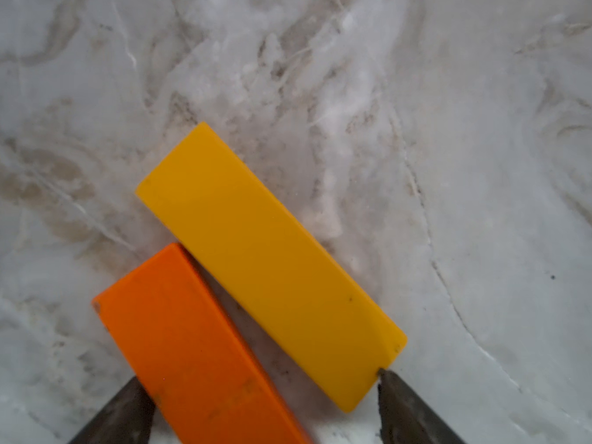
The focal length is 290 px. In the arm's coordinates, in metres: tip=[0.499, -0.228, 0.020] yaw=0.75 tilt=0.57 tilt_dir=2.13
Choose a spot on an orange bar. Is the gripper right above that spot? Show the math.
Orange bar: at (196, 358)
Spot straight below the gripper: (265, 388)
Offset right in the image ≈ -0.020 m
Offset up in the image ≈ 0.013 m
Image right, in the arm's axes = (cos(yaw), sin(yaw)) = (cos(0.75), sin(0.75)) = (0.732, 0.682)
Image up, in the arm's axes = (-sin(yaw), cos(yaw)) = (-0.682, 0.732)
Move = offset right × image right + offset up × image up = -0.020 × (0.732, 0.682) + 0.013 × (-0.682, 0.732) = (-0.024, -0.004) m
New position = tip + move = (0.499, -0.228) + (-0.024, -0.004) = (0.475, -0.232) m
Length of the move = √((-0.024)² + (-0.004)²) = 0.024 m
Lined up (within 0.02 m)? 0.024 ≥ 0.02, so no
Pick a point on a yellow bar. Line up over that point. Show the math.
Yellow bar: at (259, 257)
Spot straight below the gripper: (265, 388)
Offset right in the image ≈ -0.003 m
Offset up in the image ≈ 0.040 m
Image right, in the arm's axes = (cos(yaw), sin(yaw)) = (cos(0.75), sin(0.75)) = (0.732, 0.682)
Image up, in the arm's axes = (-sin(yaw), cos(yaw)) = (-0.682, 0.732)
Move = offset right × image right + offset up × image up = -0.003 × (0.732, 0.682) + 0.040 × (-0.682, 0.732) = (-0.029, 0.027) m
New position = tip + move = (0.499, -0.228) + (-0.029, 0.027) = (0.470, -0.201) m
Length of the move = √((-0.029)² + 0.027²) = 0.040 m
Lined up already (within 0.02 m)? 0.040 ≥ 0.02, so no
